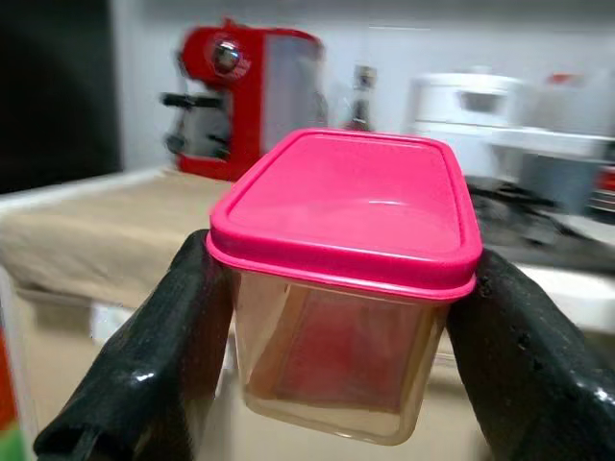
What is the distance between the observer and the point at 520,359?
6.4cm

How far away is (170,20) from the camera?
0.893m

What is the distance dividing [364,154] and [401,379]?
0.070m

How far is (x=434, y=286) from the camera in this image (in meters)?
0.072

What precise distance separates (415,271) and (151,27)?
1034 millimetres

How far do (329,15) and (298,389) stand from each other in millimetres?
887

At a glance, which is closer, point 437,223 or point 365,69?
point 437,223

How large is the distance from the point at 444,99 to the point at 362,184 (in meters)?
0.608

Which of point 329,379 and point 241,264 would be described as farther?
point 329,379

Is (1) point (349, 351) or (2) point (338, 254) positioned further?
(1) point (349, 351)

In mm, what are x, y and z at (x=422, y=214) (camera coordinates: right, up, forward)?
(26, 3, 90)

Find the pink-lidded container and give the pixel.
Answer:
(348, 259)

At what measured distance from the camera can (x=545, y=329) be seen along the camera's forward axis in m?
0.062

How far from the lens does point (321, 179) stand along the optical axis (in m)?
0.111

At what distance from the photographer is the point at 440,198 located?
10.0cm

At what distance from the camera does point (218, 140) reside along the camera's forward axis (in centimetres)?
93.3

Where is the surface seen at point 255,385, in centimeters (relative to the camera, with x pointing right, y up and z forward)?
(-1.5, -4.5, 11.0)

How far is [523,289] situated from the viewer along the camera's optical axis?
7.0 centimetres
